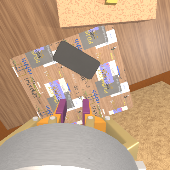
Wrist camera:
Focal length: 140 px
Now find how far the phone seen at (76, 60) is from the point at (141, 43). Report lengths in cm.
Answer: 21.6 centimetres
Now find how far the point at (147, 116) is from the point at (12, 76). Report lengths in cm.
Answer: 76.4 centimetres
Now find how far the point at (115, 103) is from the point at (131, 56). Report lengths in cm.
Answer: 17.6 centimetres
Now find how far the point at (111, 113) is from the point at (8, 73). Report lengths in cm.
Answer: 38.9 centimetres
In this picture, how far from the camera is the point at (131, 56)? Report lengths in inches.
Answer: 18.0 inches
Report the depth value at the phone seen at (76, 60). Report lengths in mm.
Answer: 444 millimetres
